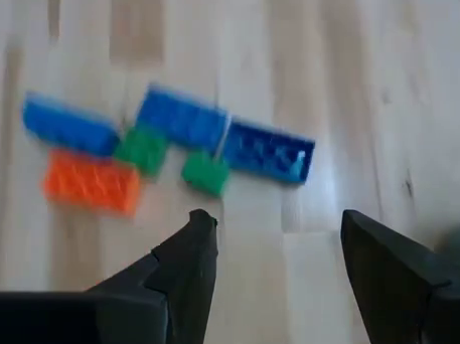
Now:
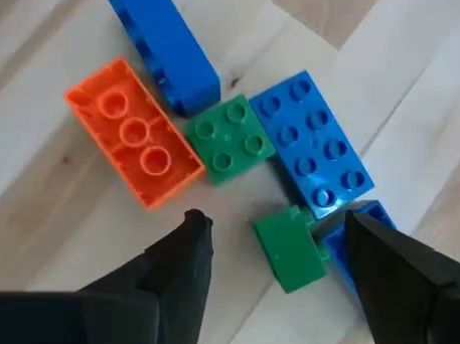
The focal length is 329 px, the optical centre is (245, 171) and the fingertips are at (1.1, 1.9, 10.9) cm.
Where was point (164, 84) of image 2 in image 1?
[87, 147]
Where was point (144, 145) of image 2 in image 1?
[99, 181]
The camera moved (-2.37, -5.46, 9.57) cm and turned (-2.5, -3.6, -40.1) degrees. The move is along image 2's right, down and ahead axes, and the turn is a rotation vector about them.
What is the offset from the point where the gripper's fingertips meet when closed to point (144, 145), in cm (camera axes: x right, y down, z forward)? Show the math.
Same point in image 1: (99, 181)
Lens distortion: small
With the camera's turn undone = (99, 181) rotated by (2.5, 3.6, 40.1) degrees = (153, 80)
Parallax in y = 80 - 145 = -65 px
Pixels from centre = 80 - 171 = -91 px
Depth = (focal length * move down - pixels from centre * move ahead) / parallax = (329 * (-5.46) - (-91) * 9.57) / (-65) = (-1796.34 - (-870.87)) / (-65) = -925.47 / (-65) = 14.2 cm
Right of the camera = (x - centre x) * depth / focal length = (144 - 245) * 14.2 / 329 = -4.4 cm
Down from the camera = (y - centre y) * depth / focal length = (145 - 171) * 14.2 / 329 = -1.1 cm
From the fingertips = (right, down, depth) - fingertips = (-4.4, -1.1, 14.2) - (1.1, 1.9, 10.9) = (-5.5, -3.0, 3.3) cm
Would the fingertips close on that exact spot? no
